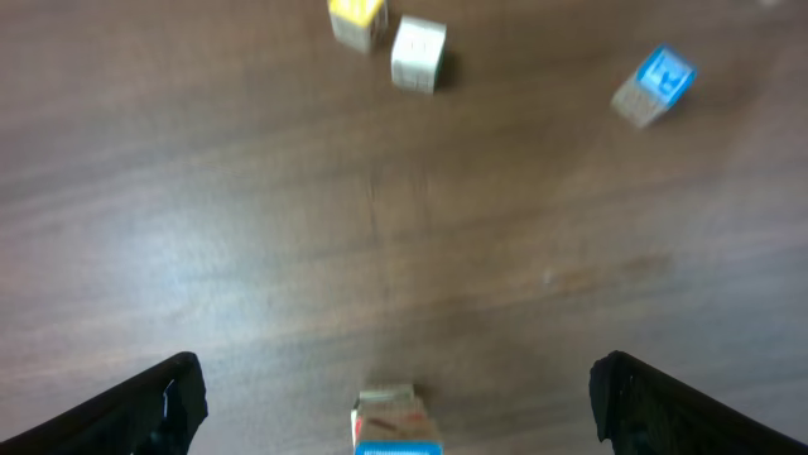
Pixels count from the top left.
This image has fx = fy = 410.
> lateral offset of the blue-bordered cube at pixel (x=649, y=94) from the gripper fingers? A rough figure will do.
Right by 16 centimeters
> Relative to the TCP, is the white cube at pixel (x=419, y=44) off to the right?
Yes
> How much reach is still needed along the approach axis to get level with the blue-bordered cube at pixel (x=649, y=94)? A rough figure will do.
20 centimeters
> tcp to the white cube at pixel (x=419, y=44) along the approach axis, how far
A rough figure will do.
22 centimeters
